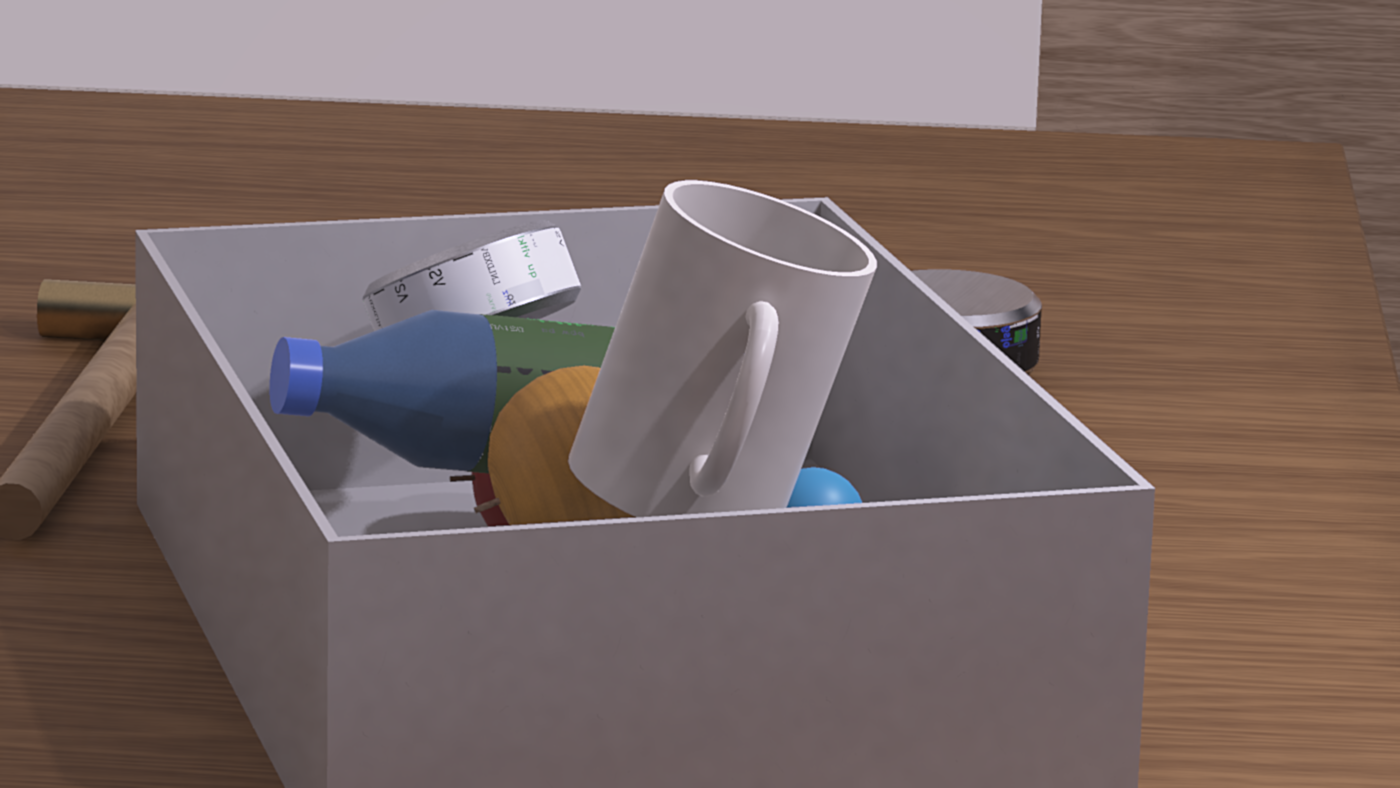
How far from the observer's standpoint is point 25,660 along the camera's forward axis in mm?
1921

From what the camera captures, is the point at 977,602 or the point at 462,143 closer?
the point at 977,602

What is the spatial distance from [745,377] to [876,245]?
0.332m

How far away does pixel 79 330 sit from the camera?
2316 millimetres

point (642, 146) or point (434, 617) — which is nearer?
point (434, 617)

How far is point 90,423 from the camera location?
2140mm

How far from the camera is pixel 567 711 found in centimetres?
174.2

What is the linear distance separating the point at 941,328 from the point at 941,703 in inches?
9.85

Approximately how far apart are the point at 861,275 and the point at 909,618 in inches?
4.97

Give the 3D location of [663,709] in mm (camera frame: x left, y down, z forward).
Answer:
(13, 111, 1751)

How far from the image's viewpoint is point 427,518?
2.085 m

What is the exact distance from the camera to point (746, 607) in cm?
174.8

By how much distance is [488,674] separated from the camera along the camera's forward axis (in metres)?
1.729

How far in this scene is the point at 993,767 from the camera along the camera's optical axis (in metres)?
1.794

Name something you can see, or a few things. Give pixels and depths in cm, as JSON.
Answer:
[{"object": "mug", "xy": [721, 355], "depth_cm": 178.4}, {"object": "can", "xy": [482, 278], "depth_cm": 198.7}]

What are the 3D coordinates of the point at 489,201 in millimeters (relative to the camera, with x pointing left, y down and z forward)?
(109, -100, 2579)

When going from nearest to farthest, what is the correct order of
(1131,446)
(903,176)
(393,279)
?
1. (393,279)
2. (1131,446)
3. (903,176)

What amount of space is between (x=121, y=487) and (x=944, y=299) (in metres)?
0.411
